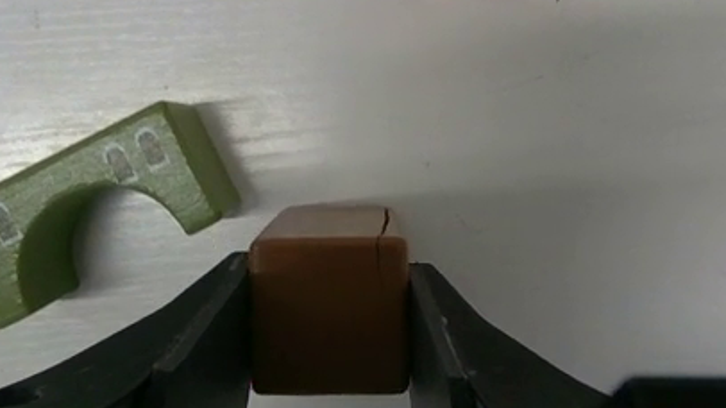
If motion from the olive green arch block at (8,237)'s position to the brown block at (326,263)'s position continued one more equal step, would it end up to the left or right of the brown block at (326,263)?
right
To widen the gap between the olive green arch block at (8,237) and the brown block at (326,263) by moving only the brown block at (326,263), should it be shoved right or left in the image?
right
